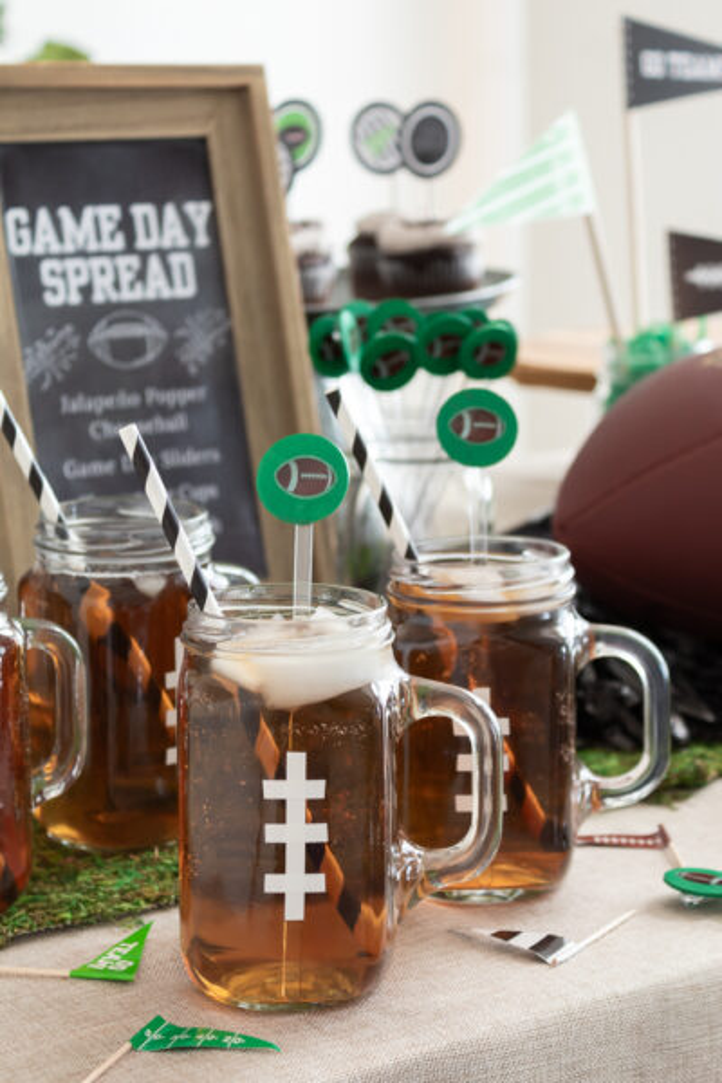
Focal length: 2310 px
Measured along its longest side, the green paper banner piece at pixel (192, 1038) is about 4 centimeters.
Measured across, the cupcake at pixel (426, 259) comes to 6 centimeters.
